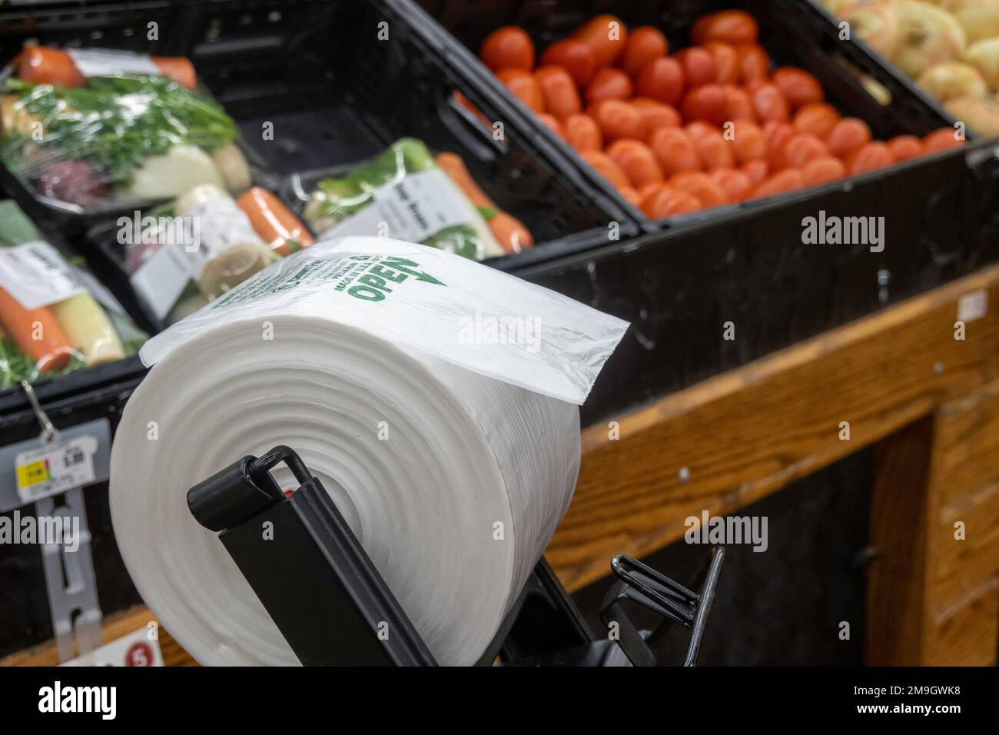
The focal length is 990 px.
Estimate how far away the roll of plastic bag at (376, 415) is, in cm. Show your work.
Endpoints: (110, 454), (581, 454)
Real size ≈ 23.5 cm
Apparent size = 581 - 110 = 471 px
Depth = focal length · real size / apparent size = 990 · 23.5 / 471 = 49.4 cm
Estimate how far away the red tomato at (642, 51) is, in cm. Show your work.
Endpoints: (621, 65), (664, 35)
Real size ≈ 13.2 cm
Apparent size = √((664 - 621)² + (65 - 35)²) = 52 px
Depth = focal length · real size / apparent size = 990 · 13.2 / 52 = 251.3 cm
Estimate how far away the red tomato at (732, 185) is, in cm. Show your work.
Endpoints: (712, 176), (750, 176)
Real size ≈ 8.2 cm
Apparent size = 750 - 712 = 38 px
Depth = focal length · real size / apparent size = 990 · 8.2 / 38 = 213.6 cm
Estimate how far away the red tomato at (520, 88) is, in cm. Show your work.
Endpoints: (503, 70), (544, 110)
Real size ≈ 12.8 cm
Apparent size = √((544 - 503)² + (110 - 70)²) = 57 px
Depth = focal length · real size / apparent size = 990 · 12.8 / 57 = 222.3 cm
